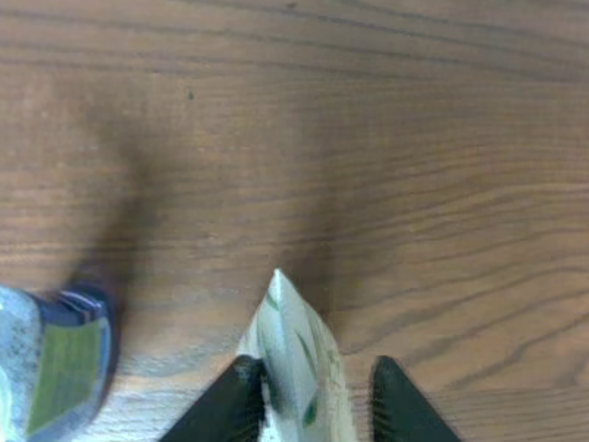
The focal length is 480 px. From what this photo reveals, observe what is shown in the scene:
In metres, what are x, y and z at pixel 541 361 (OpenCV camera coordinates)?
(0.147, 0.084, 0.277)

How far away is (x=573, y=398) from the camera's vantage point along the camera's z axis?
0.274 metres

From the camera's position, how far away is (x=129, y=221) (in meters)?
0.277

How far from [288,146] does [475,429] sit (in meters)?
0.198

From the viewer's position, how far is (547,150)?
0.974 feet

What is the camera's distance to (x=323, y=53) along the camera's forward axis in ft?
0.974

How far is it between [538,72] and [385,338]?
0.198 metres

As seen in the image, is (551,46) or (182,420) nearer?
(182,420)

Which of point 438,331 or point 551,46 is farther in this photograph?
point 551,46

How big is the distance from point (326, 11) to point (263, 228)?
144 millimetres

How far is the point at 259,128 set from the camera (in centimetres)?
28.9

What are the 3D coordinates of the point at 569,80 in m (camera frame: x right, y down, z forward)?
(0.181, -0.093, 0.305)

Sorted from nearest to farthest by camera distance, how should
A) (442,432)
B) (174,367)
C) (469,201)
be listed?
(442,432) → (174,367) → (469,201)

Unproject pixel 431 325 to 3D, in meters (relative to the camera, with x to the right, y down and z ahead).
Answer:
(0.080, 0.061, 0.277)

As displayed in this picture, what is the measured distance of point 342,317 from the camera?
27.5 cm

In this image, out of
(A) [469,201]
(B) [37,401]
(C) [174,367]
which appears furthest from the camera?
(A) [469,201]

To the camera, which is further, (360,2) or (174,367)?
(360,2)

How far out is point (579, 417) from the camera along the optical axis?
273mm

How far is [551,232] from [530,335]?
0.213ft

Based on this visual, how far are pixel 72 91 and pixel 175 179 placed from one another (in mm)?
81

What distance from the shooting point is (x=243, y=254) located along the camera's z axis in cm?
27.8

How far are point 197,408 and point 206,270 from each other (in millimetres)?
208

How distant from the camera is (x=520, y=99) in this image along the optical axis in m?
0.301
